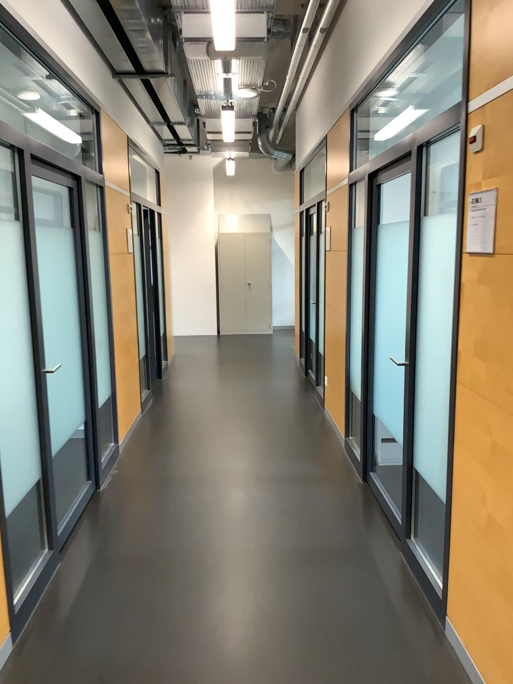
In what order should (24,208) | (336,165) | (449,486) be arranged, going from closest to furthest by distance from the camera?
(449,486) < (24,208) < (336,165)

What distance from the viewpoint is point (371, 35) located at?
3697mm

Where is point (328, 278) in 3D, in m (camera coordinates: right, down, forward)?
(0.64, -0.49, 4.95)

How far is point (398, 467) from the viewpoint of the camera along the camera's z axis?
4.05 meters

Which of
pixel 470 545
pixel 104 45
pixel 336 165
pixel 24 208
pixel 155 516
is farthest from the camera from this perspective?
pixel 336 165

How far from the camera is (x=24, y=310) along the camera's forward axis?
8.57 feet

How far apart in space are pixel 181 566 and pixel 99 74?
3.35 metres

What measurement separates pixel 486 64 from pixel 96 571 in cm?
281

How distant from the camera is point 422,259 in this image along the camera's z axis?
2.74 m

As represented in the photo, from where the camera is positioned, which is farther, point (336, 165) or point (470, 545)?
point (336, 165)

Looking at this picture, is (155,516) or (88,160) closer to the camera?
(155,516)

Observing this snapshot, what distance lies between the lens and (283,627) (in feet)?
7.98

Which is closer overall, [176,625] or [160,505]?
[176,625]

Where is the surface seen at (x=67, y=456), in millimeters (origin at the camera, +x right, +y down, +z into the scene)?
(-1079, 700, 3262)

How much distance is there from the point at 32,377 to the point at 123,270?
81.1 inches

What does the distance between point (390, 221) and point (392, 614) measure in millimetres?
2990

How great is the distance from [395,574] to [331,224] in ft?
9.48

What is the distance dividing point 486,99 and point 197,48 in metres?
2.76

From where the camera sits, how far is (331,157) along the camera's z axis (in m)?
4.78

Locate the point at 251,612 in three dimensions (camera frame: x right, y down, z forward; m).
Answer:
(-0.02, 1.24, 2.55)

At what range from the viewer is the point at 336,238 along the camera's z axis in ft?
15.2

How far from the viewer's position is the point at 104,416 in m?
4.13

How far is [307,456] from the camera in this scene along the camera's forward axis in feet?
14.7
